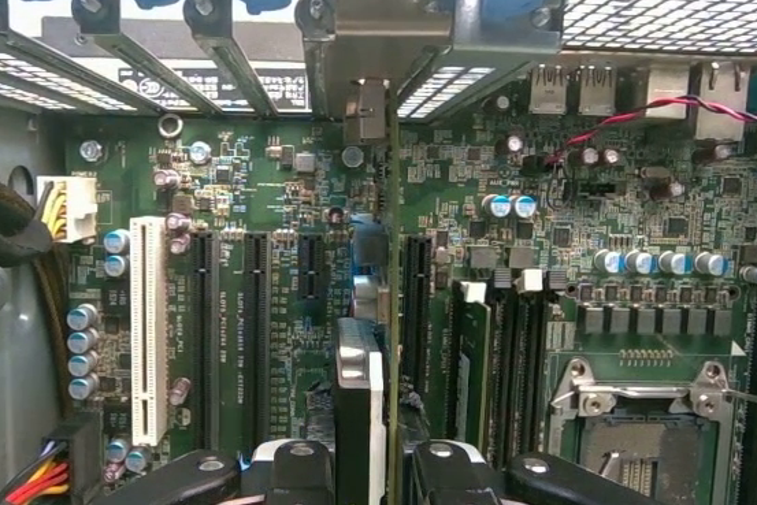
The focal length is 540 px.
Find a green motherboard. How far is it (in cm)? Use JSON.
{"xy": [279, 221], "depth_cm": 20.9}
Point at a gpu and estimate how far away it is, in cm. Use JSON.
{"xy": [360, 431], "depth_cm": 12.3}
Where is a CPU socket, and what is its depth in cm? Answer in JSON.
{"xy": [641, 412], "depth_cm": 21.6}
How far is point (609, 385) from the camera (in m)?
0.22
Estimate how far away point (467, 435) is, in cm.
20.6
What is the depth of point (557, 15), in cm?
9.8
